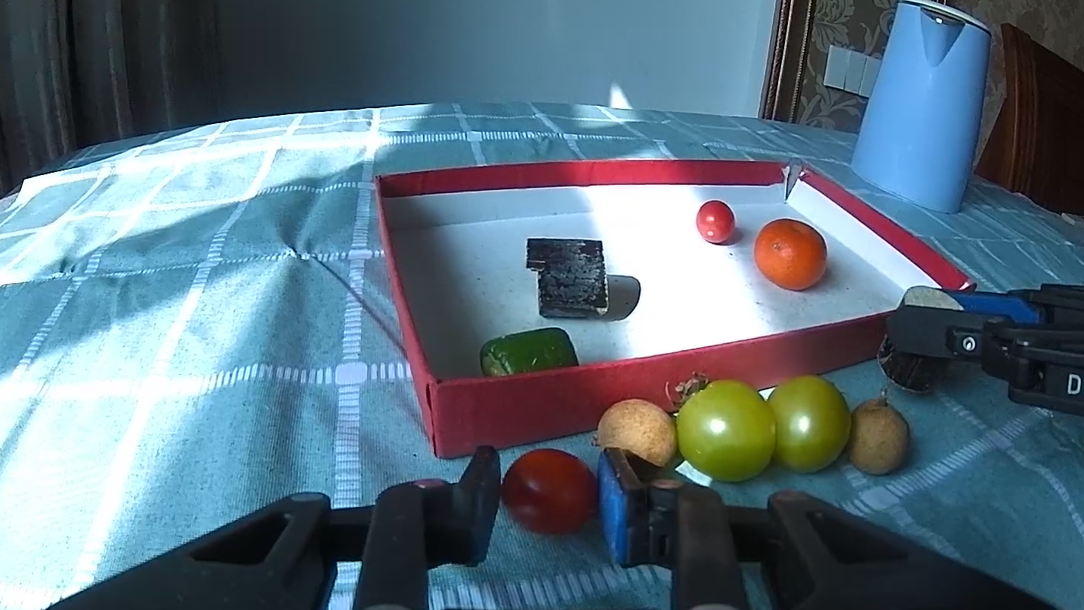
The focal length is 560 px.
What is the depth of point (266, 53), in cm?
101.8
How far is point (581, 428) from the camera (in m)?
0.189
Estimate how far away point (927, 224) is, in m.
0.454
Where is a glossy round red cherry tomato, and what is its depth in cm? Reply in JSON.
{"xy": [549, 491], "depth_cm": 14.1}
